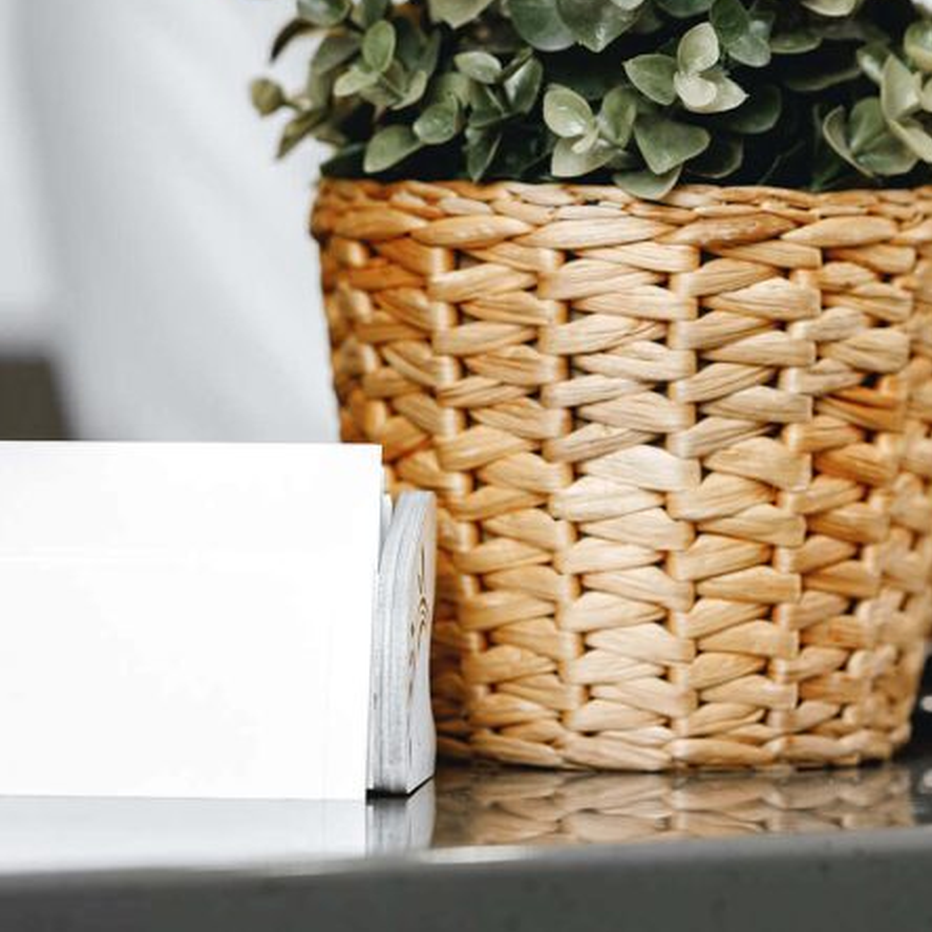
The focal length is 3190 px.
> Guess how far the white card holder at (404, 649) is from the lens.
Looks like 73.6cm.
